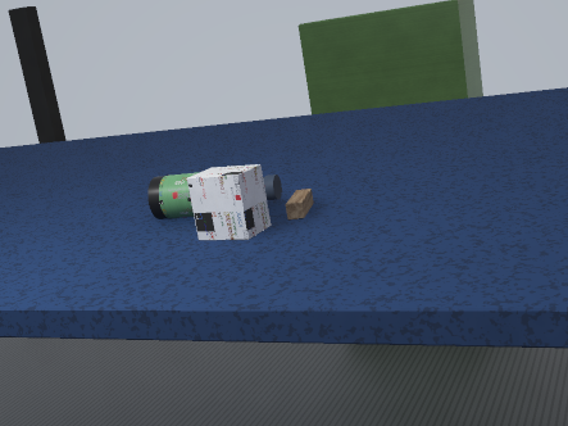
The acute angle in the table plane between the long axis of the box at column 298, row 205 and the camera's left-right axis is 79 degrees.
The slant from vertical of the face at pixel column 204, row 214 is 0 degrees.
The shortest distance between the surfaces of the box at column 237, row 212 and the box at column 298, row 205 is 2.4 centimeters.
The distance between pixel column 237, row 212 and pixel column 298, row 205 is 8.3 centimeters.
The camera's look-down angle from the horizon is 13 degrees.
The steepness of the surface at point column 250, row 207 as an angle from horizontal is 89 degrees.
